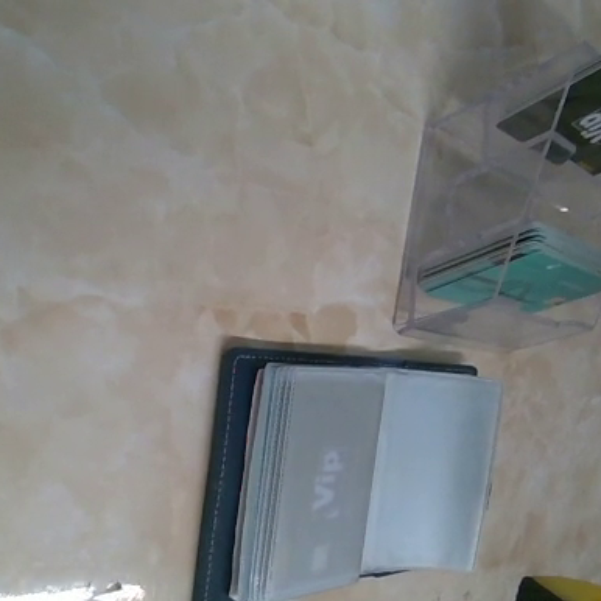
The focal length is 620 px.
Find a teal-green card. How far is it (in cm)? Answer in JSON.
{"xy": [517, 265], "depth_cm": 25.3}
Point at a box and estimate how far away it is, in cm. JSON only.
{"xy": [458, 172], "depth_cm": 29.4}
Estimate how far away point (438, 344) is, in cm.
30.7
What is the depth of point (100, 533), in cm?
20.4
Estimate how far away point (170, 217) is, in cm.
20.2
